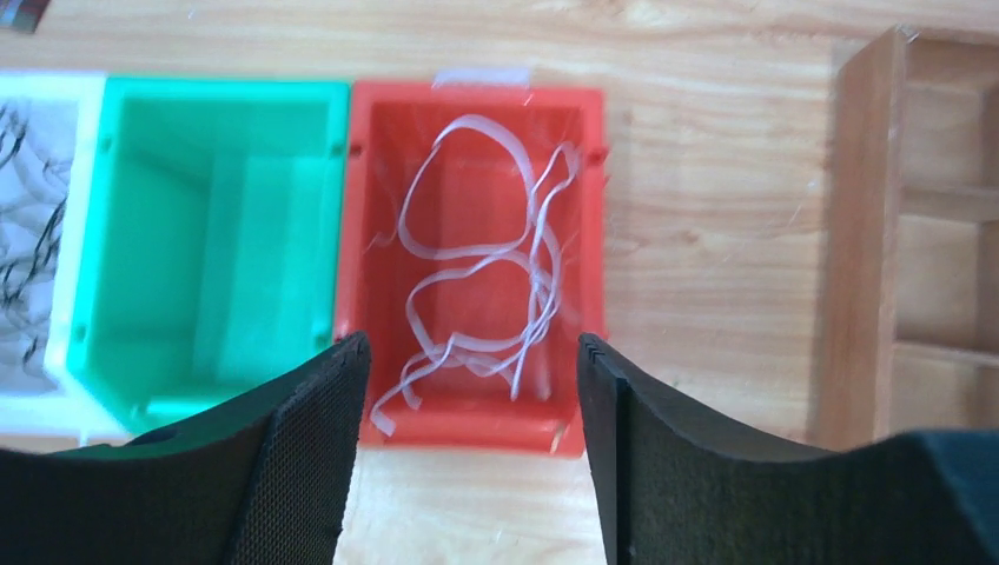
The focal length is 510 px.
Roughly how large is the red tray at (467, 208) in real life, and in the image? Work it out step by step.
Actual span ≈ 17.6 cm
Edges: (466, 446), (478, 87)
Span in the image = √((478 - 466)² + (446 - 87)²) = 359 px
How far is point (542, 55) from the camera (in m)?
0.321
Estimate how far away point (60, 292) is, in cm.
23.3
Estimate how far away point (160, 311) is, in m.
0.273
